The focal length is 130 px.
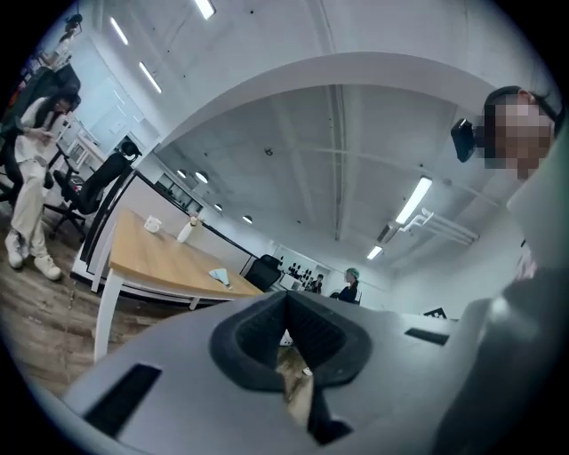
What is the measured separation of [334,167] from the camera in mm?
2596

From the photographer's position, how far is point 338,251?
5.391 metres

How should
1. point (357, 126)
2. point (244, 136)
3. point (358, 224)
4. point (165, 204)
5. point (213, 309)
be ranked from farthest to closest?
point (358, 224), point (244, 136), point (357, 126), point (165, 204), point (213, 309)

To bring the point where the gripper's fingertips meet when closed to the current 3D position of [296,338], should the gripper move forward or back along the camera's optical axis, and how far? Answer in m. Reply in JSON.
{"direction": "back", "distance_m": 0.022}

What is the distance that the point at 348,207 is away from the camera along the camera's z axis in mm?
3411

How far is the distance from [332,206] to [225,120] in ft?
12.260

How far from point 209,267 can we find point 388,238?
346.8 cm

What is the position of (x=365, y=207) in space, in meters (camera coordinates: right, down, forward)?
(2.050, -0.443, 3.084)

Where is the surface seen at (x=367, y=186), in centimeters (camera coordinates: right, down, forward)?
(177.1, -83.3, 255.1)

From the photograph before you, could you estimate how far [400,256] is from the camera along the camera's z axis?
3.509 m

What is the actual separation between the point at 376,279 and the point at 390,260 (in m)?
1.013

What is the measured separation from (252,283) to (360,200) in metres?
2.963

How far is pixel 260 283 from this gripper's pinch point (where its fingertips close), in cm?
193.1

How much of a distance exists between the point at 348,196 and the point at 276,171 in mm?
2119

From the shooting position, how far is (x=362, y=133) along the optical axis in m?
1.731

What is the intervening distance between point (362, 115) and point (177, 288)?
269.1 centimetres

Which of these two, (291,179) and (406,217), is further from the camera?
(291,179)

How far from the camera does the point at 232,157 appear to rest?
12.915 feet

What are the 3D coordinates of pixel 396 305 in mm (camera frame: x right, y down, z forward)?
(3848, 2789, 3435)

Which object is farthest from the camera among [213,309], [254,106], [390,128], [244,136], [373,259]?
[373,259]

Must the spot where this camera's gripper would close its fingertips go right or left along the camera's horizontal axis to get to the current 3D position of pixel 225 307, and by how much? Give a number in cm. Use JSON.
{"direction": "left", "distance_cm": 4.8}

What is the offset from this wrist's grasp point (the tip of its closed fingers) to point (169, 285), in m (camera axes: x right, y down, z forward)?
(-0.459, 0.185, 0.291)

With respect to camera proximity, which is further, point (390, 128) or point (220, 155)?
point (220, 155)

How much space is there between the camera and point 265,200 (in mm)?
5397

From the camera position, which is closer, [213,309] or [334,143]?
[213,309]

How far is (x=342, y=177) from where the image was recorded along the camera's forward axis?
8.766ft

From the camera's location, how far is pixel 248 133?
9.569 ft
